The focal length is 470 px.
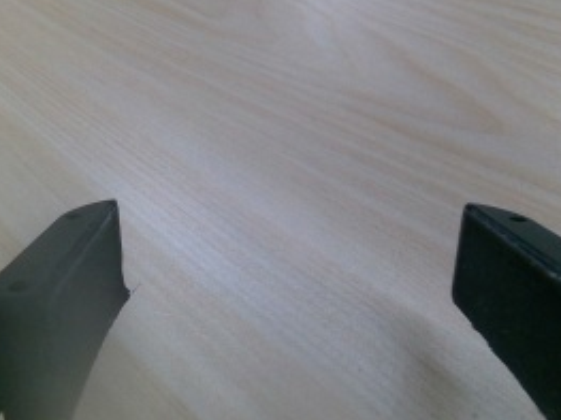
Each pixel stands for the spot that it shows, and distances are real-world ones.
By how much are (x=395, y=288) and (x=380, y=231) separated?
0.063 feet

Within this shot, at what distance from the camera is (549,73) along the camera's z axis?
174 mm

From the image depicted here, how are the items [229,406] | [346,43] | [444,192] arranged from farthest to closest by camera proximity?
1. [346,43]
2. [444,192]
3. [229,406]

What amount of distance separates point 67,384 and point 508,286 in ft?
0.248

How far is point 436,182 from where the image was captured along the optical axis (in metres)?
0.155

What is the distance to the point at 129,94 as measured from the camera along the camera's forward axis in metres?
0.187

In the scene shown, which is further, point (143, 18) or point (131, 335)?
point (143, 18)

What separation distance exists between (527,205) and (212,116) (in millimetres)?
112

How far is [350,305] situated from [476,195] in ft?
0.180

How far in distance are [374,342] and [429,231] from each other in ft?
0.129

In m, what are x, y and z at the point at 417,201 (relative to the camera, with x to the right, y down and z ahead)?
(0.043, -0.003, 0.152)

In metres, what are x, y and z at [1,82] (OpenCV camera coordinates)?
(-0.126, -0.058, 0.199)

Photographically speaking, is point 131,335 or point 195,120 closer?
point 131,335

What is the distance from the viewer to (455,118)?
0.167 meters

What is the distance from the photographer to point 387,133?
167 mm

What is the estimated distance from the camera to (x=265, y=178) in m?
0.162

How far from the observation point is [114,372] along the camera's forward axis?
0.132m

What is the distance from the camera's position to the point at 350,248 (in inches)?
5.75

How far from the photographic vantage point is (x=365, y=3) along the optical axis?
0.202 m

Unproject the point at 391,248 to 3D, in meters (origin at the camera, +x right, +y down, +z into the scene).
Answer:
(0.034, 0.012, 0.145)

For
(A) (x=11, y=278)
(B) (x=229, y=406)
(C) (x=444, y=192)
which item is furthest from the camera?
(C) (x=444, y=192)

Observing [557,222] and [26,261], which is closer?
[26,261]
